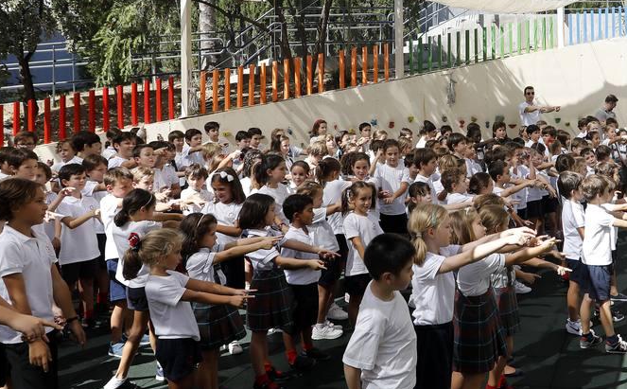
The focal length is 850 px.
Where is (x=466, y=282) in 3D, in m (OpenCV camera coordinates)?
(0.85, 0.48, 4.62)

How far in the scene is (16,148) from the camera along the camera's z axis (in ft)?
21.7

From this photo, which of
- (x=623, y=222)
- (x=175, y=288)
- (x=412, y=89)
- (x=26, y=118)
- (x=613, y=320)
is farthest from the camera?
(x=412, y=89)

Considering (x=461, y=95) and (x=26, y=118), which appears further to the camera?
(x=461, y=95)

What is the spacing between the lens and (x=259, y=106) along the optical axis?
15314 millimetres

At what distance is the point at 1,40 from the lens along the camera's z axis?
18058 mm

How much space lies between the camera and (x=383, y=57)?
17.5 meters

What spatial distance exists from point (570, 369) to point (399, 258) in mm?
2648

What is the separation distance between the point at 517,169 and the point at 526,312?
1791 millimetres

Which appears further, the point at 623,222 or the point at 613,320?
the point at 613,320

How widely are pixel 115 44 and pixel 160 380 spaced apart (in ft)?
45.9

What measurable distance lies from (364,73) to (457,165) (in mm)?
10366

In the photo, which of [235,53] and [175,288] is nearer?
[175,288]

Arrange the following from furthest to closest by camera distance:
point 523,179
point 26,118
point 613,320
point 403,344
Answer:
1. point 26,118
2. point 523,179
3. point 613,320
4. point 403,344

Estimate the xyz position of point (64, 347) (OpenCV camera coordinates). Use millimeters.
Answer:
(-1866, 1167, 6816)

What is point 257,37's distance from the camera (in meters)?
20.0

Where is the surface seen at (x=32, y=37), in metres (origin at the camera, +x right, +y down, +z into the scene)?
(-5.75, -3.27, 18.65)

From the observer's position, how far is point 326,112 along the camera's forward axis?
633 inches

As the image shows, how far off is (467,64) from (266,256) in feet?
46.4

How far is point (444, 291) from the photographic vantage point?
415 centimetres

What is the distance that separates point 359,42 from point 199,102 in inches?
222

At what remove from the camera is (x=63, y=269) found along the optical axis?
6708 mm

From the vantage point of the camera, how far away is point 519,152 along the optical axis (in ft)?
27.9
